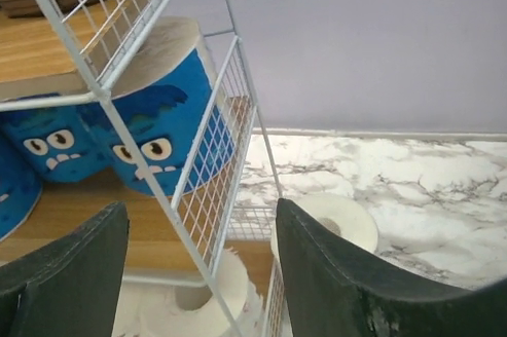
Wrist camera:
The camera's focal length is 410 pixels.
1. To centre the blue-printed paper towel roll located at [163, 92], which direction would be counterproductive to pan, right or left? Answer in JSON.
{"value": "right"}
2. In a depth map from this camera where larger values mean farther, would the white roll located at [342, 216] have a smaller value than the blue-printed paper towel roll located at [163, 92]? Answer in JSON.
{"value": "no"}
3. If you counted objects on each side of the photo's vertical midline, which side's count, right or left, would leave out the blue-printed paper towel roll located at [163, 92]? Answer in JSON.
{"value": "right"}
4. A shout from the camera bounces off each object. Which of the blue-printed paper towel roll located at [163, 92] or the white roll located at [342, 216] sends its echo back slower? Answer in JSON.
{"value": "the white roll"}
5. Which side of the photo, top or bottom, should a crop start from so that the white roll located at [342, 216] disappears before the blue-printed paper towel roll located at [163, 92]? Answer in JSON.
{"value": "bottom"}
